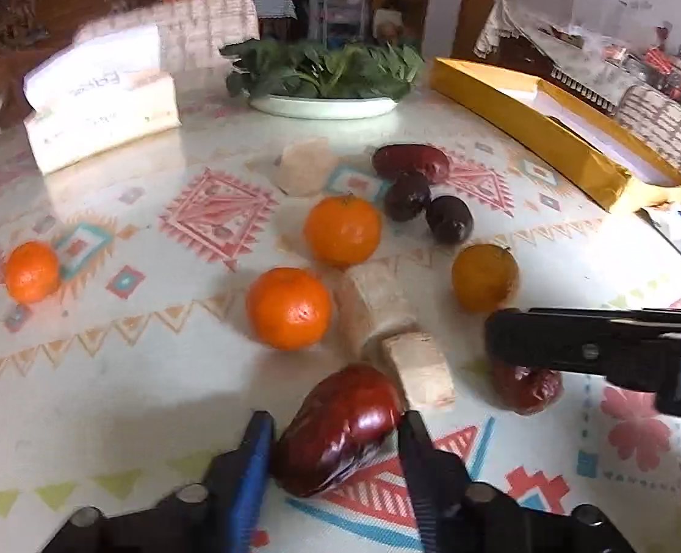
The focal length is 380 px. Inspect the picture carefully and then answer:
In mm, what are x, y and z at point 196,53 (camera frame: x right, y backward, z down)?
(-306, -676, -499)

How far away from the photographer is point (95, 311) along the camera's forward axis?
15.5 cm

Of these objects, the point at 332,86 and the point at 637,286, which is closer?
the point at 637,286

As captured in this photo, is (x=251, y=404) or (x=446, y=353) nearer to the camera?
(x=251, y=404)

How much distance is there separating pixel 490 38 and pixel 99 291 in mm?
1948

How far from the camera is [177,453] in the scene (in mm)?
114

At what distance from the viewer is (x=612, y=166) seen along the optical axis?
0.26 metres

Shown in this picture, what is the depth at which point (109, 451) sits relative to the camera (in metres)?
0.11

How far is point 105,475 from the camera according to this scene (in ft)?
0.34

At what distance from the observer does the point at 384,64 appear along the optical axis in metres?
0.34

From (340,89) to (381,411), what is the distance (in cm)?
30.2

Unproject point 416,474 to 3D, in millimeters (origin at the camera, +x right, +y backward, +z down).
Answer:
(21, -89, 52)

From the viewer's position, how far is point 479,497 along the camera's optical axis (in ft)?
0.22

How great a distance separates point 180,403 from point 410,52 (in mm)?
384

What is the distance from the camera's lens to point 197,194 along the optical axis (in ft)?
0.75

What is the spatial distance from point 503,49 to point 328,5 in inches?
97.62

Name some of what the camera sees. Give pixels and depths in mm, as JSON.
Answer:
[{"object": "table", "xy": [107, 376], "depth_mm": 132}, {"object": "shiny red date", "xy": [342, 428], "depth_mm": 100}, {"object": "gold box", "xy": [552, 126], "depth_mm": 301}, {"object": "pale chunk", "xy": [418, 367], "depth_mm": 117}]

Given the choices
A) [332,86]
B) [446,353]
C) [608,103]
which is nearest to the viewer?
[446,353]
